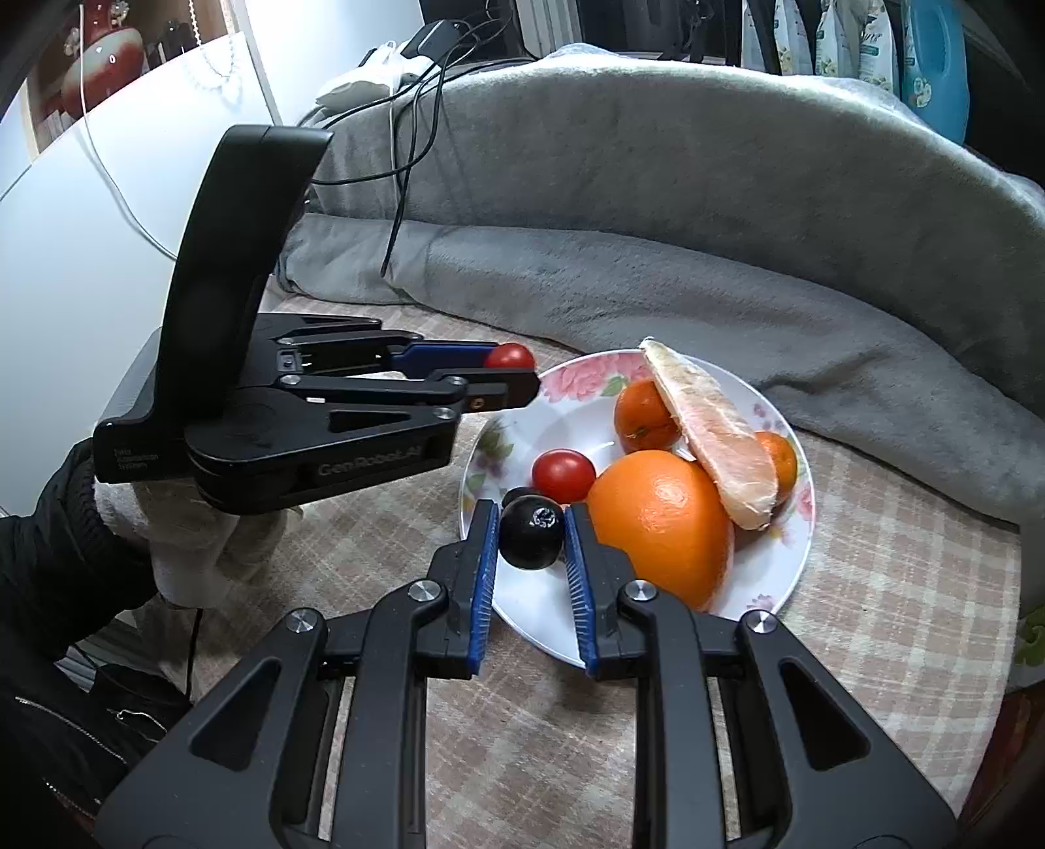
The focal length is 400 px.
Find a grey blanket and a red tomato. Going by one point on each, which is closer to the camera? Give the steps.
Grey blanket: pixel (807, 181), depth ≈ 15.7 cm
Red tomato: pixel (509, 354), depth ≈ 18.9 cm
Compare the depths: 15.7 < 18.9
Answer: grey blanket
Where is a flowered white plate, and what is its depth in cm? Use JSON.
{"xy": [571, 414], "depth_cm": 23.6}
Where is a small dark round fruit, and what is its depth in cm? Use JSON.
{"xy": [531, 537], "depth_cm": 11.6}
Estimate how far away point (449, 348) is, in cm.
18.5
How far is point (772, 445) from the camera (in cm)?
16.1
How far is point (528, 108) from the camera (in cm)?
22.0
